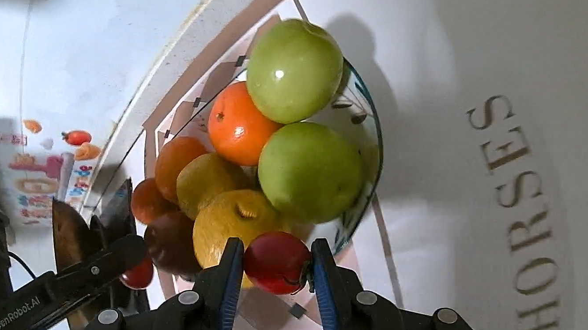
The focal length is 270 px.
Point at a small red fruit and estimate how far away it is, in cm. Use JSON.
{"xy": [274, 259], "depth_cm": 11.4}
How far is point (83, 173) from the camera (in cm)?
54.3
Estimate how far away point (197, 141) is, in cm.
24.8
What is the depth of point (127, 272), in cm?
15.0
